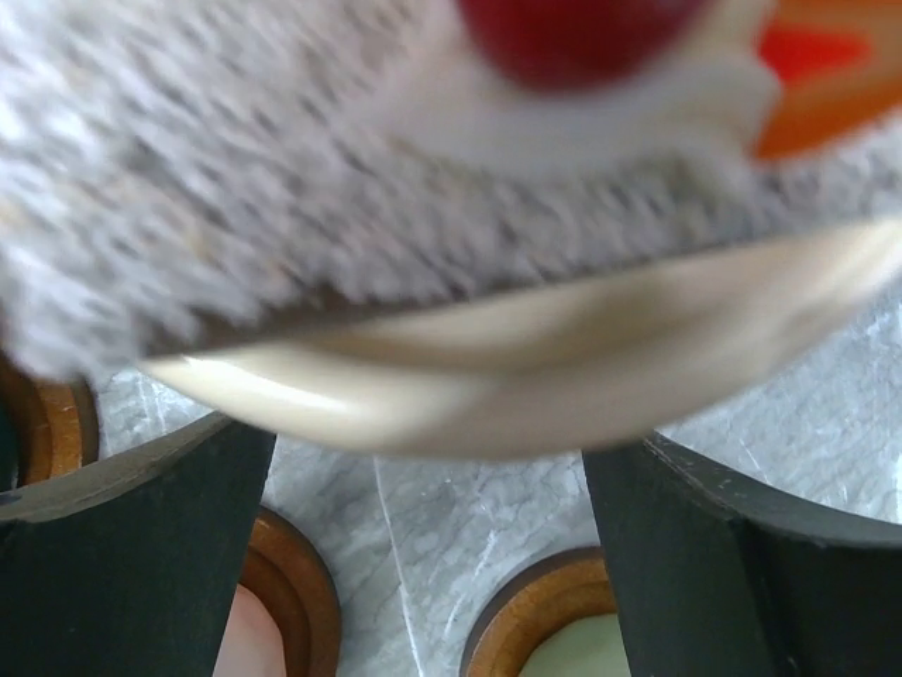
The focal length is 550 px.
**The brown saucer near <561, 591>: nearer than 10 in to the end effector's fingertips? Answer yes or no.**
Yes

